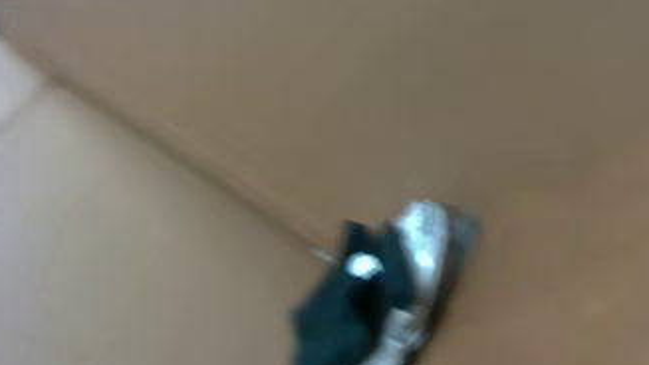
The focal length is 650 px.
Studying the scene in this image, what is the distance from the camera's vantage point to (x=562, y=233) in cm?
63.8

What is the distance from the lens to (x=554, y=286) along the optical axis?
0.572 meters

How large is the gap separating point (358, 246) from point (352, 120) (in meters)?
0.172

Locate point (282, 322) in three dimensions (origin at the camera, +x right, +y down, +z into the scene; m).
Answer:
(-0.069, 0.242, 1.115)

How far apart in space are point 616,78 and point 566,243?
0.576ft

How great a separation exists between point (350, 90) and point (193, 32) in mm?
229

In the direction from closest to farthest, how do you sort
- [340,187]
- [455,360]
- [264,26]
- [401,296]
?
[455,360] → [401,296] → [264,26] → [340,187]

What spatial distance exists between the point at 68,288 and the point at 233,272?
0.253 meters

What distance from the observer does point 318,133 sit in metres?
0.914

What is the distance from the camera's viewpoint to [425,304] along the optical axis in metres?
0.760

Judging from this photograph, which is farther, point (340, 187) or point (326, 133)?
point (340, 187)

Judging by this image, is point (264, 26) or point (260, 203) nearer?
point (264, 26)

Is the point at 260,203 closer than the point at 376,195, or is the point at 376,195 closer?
the point at 376,195

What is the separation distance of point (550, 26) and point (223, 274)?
0.698m

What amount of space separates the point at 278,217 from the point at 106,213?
277 mm

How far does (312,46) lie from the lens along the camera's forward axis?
0.801 metres

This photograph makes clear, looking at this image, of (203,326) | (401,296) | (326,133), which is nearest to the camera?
(401,296)

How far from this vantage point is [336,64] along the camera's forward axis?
801 millimetres

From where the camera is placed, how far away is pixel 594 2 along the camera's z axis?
1.929ft

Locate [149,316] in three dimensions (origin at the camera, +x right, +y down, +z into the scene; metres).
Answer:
(-0.275, 0.214, 1.052)

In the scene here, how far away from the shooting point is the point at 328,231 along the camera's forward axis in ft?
3.528

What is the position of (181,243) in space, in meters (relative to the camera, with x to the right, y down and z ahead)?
(-0.236, 0.103, 1.108)

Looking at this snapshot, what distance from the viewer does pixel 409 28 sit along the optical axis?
712mm
